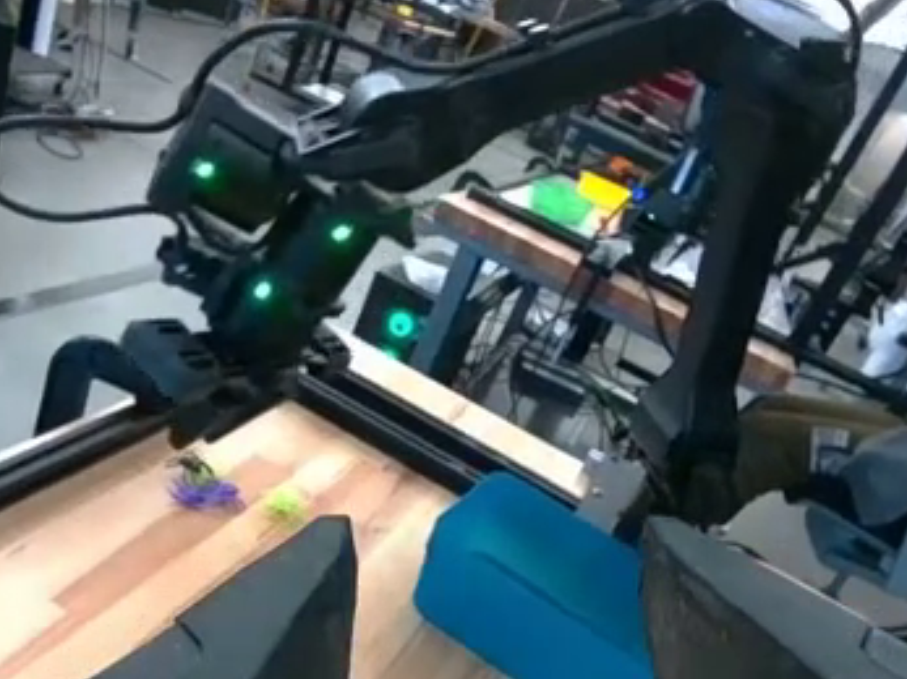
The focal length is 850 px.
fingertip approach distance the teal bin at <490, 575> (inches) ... 14.6
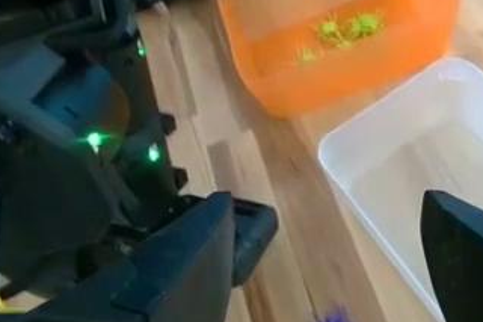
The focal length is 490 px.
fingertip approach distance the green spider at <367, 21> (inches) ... 14.7
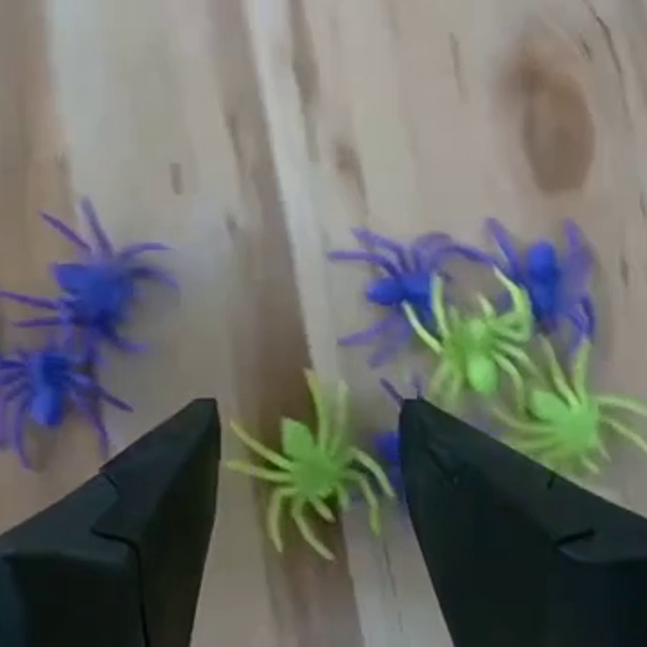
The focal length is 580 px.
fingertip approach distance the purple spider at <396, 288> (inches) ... 0.9
